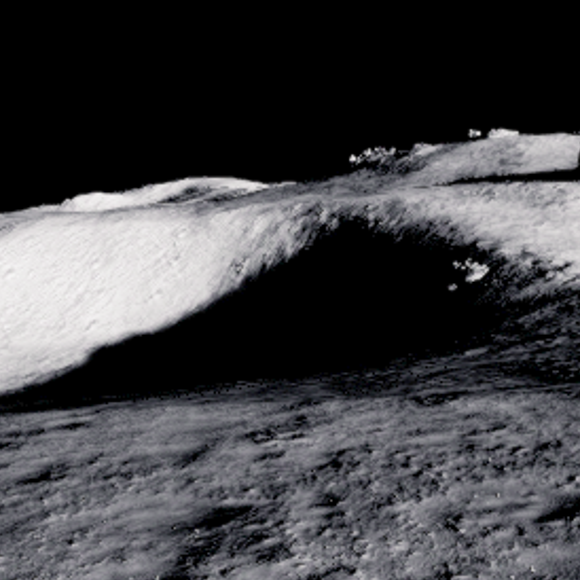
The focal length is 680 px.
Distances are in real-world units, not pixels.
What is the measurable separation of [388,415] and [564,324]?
22725 mm

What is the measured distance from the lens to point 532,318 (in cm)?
3722

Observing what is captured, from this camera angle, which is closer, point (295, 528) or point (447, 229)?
point (295, 528)

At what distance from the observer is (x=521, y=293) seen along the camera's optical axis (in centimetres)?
4696

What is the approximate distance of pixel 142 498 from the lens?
29.9 ft

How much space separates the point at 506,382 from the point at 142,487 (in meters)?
10.1

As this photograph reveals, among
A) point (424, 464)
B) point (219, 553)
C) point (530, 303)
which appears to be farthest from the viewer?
point (530, 303)

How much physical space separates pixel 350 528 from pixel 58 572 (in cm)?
308

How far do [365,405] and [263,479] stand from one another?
177 inches

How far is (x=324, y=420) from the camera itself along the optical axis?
42.1 feet

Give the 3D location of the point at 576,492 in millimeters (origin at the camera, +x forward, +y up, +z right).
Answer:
(9128, -2268, 3354)

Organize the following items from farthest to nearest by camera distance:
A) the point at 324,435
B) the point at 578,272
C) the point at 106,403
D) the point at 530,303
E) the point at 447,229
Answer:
the point at 447,229 > the point at 578,272 > the point at 530,303 > the point at 106,403 > the point at 324,435

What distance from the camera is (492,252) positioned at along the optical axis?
61.4 metres

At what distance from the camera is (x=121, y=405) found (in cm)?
1489

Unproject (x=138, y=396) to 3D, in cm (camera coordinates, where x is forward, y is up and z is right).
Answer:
(1774, -255, -390)

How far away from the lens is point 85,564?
288 inches

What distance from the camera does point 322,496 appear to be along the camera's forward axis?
910 cm

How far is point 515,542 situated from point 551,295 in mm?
40062

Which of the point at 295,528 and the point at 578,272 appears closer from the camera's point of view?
the point at 295,528

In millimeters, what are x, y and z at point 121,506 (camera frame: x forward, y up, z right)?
(8839, -2551, -2107)

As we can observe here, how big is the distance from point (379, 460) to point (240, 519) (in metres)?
2.78

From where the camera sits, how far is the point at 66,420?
43.5 feet

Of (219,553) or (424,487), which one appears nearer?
(219,553)
